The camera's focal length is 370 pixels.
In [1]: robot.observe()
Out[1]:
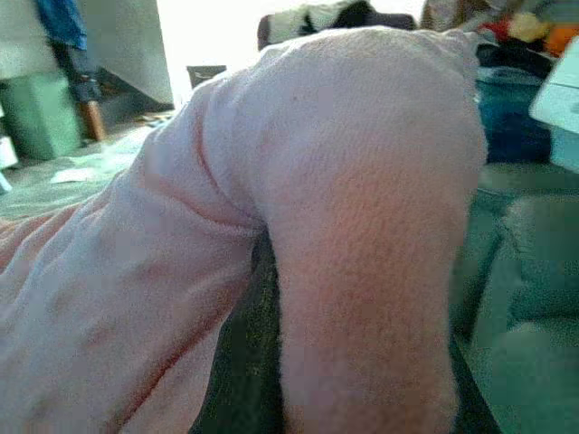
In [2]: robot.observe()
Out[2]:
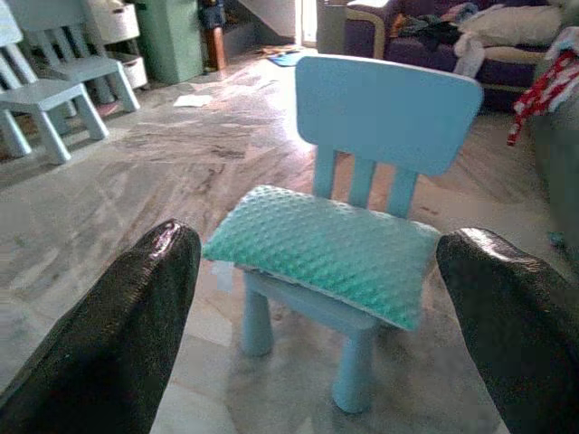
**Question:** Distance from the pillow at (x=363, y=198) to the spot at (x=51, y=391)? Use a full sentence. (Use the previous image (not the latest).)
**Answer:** Measured point to point, the spot at (x=51, y=391) and the pillow at (x=363, y=198) are 0.099 m apart.

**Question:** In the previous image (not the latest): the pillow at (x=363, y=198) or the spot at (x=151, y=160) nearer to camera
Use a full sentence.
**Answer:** Between the spot at (x=151, y=160) and the pillow at (x=363, y=198), the nearer to the camera turns out to be the pillow at (x=363, y=198).

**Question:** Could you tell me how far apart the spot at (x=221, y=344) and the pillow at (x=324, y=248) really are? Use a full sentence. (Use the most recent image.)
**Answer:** The distance separating the spot at (x=221, y=344) and the pillow at (x=324, y=248) is roughly 0.452 m.

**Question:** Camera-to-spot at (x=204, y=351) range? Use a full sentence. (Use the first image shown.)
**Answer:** The spot at (x=204, y=351) appears at a camera distance of 0.095 m.

